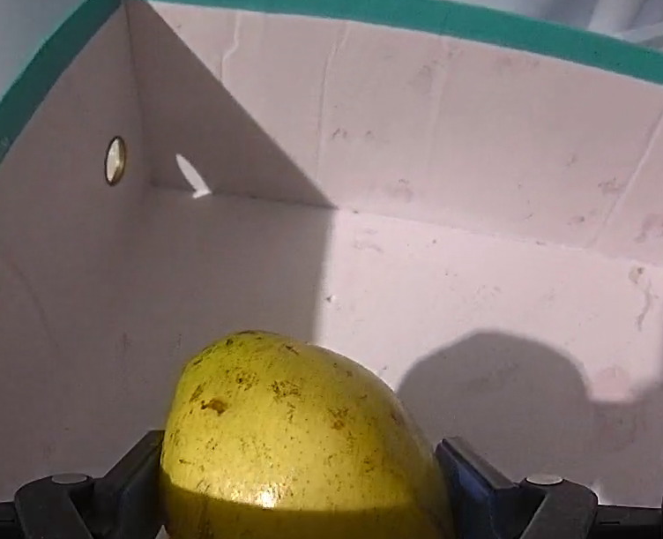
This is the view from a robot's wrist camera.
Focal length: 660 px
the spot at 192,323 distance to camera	0.244 m
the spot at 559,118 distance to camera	0.231 m
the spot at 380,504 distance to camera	0.106 m
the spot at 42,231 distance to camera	0.190 m
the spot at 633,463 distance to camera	0.225 m
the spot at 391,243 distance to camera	0.276 m
